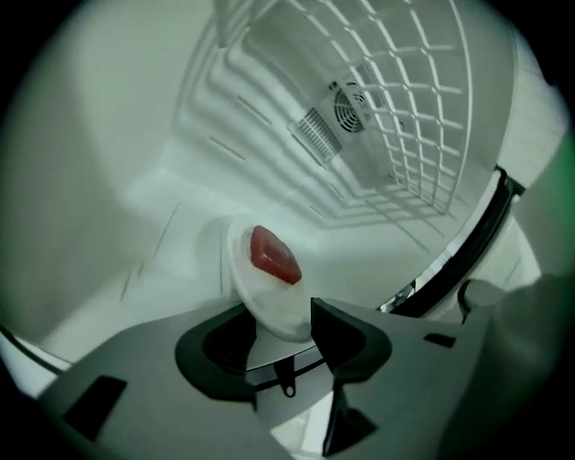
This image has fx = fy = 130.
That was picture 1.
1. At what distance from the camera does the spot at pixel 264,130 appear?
about 6 inches
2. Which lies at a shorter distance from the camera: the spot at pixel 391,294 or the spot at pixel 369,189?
the spot at pixel 391,294
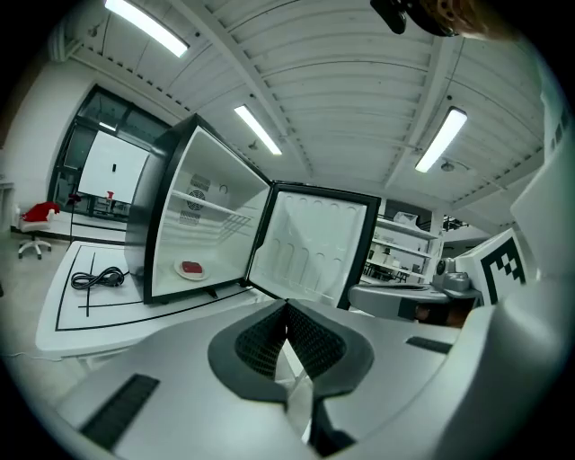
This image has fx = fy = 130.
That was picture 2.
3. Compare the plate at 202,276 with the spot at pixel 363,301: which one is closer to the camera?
the spot at pixel 363,301
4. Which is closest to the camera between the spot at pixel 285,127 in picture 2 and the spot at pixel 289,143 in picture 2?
the spot at pixel 285,127 in picture 2
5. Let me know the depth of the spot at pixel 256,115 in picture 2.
about 78 inches
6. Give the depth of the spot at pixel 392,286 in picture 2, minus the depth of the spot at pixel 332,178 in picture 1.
-4 inches
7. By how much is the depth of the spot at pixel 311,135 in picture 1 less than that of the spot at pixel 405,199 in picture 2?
110 inches
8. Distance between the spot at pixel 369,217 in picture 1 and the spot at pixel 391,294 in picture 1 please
about 6 inches
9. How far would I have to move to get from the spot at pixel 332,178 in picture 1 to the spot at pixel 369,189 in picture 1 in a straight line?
about 4 inches
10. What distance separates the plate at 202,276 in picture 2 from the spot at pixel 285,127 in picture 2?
about 100 inches
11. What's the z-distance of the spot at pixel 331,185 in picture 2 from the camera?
about 148 inches
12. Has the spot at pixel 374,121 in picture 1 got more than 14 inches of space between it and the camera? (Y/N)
N
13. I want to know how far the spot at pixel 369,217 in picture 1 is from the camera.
about 10 inches
